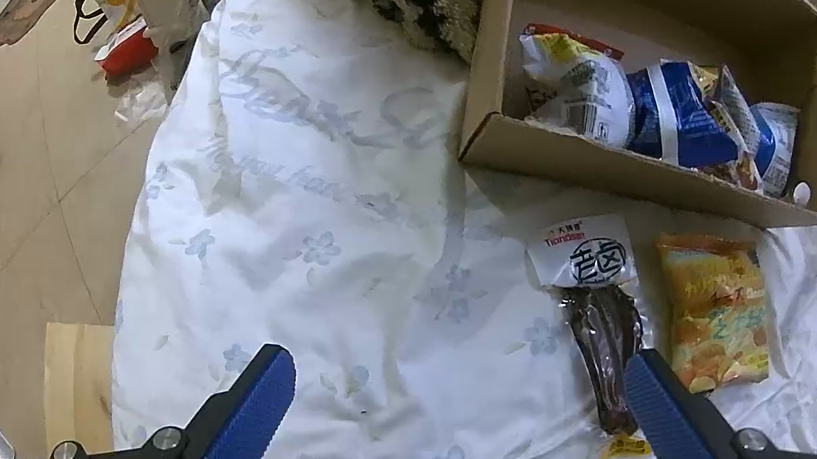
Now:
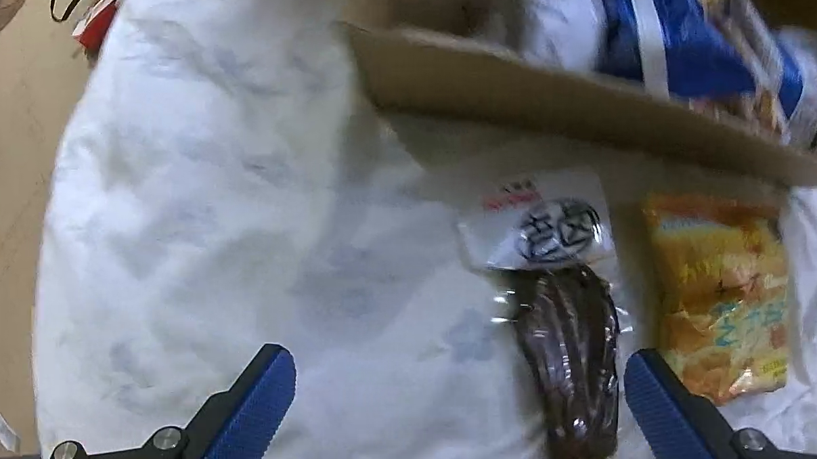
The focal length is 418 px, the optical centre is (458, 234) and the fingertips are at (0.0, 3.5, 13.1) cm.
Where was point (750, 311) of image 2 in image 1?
[737, 314]
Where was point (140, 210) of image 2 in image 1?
[258, 231]
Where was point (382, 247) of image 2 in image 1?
[478, 269]
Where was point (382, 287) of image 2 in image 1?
[476, 299]
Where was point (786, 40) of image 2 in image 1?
[762, 113]
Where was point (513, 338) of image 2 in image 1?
[571, 337]
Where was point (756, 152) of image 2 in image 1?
[738, 202]
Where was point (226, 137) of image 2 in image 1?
[339, 177]
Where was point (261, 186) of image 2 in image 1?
[377, 219]
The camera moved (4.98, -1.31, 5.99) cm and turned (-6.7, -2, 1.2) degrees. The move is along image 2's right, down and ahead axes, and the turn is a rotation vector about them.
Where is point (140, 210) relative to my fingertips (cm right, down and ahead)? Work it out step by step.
In image 1: (258, 231)
Lens distortion: too large to triangulate
Depth: about 16.1 cm
Right of the camera: about -15.6 cm
Down from the camera: about -1.1 cm
From the fingertips = (right, down, depth) - fingertips = (-15.6, -1.1, 16.1) - (0.0, 3.5, 13.1) = (-15.6, -4.6, 3.0) cm
If I closed now, would that point be between the fingertips? no
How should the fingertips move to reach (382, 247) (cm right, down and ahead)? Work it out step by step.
In image 1: (478, 269)
Lens distortion: small
With the camera's turn undone = (478, 269) rotated by (6.7, 2, -1.2) degrees = (493, 219)
Disparity in x = 493 - 382 = 111 px
Pixels from centre = 493 - 458 = 35 px
Depth = (focal length * move right - pixels from centre * move ahead) / disparity = (418 * 4.98 - 35 * 5.99) / 111 = (2081.64 - 209.65) / 111 = 1871.99 / 111 = 16.9 cm
Right of the camera = (x - centre x) * depth / focal length = (382 - 458) * 16.9 / 418 = -3.1 cm
Down from the camera = (y - centre y) * depth / focal length = (247 - 234) * 16.9 / 418 = 0.5 cm
From the fingertips = (right, down, depth) - fingertips = (-3.1, 0.5, 16.9) - (0.0, 3.5, 13.1) = (-3.1, -3.0, 3.8) cm
If I closed now, would that point be between the fingertips? no
